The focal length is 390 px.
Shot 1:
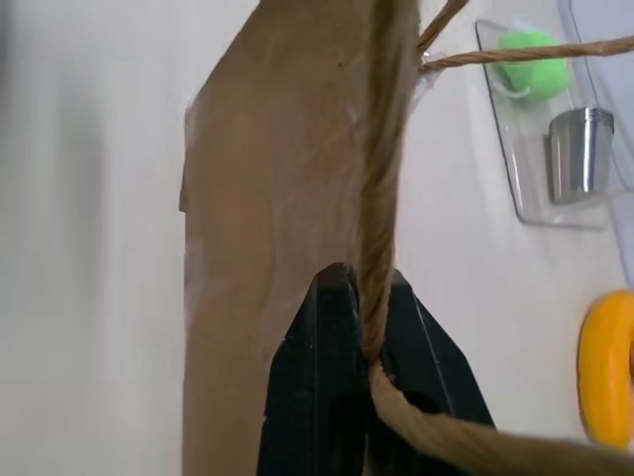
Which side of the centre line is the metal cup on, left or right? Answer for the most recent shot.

right

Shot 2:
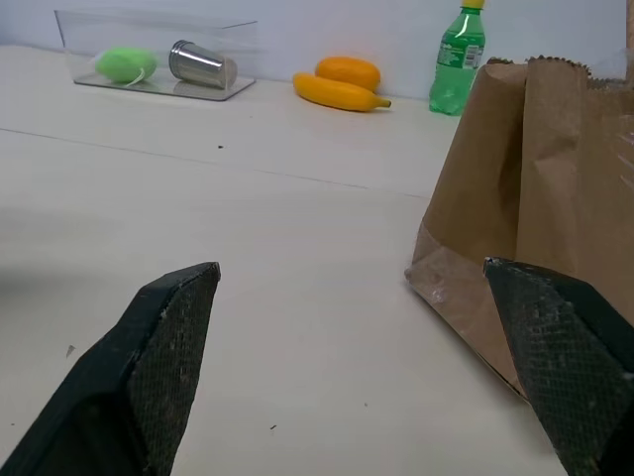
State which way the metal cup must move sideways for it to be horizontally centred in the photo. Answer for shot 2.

right

